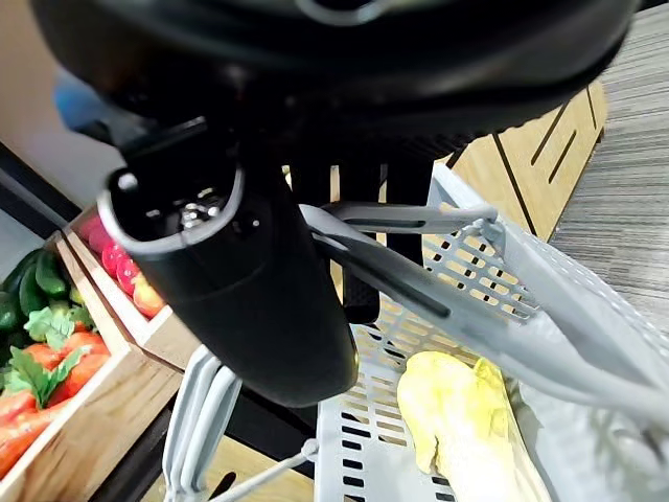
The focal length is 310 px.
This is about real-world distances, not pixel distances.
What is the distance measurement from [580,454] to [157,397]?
1.122ft

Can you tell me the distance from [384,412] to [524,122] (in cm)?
31.3

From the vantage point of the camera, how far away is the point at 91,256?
1.618 feet

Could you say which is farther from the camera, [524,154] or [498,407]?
[524,154]

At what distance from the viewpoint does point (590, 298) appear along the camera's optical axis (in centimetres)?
10.1

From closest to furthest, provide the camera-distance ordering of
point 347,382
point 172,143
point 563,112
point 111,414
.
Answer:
1. point 172,143
2. point 347,382
3. point 111,414
4. point 563,112

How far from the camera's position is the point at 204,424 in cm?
15.6

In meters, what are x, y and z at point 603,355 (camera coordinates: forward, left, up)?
(0.094, -0.081, -0.029)

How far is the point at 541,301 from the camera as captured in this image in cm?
10.8

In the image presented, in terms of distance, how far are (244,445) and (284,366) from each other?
1.164 feet

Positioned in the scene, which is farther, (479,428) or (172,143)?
(479,428)

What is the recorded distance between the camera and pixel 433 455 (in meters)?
0.28

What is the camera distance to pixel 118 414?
261 mm

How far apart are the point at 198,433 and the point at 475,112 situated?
180 millimetres

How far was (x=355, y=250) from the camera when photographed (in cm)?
7.7

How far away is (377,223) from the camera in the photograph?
0.321 feet

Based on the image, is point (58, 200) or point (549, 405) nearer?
point (549, 405)

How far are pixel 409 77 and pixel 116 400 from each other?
1.045ft

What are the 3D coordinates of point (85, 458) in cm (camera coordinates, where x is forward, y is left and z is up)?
(24.9, 19.8, -15.9)

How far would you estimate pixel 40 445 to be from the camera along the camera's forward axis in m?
0.23

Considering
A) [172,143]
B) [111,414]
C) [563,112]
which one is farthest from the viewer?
[563,112]

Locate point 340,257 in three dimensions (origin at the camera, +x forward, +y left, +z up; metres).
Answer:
(0.078, -0.002, 0.001)

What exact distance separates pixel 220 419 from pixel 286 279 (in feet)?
0.46
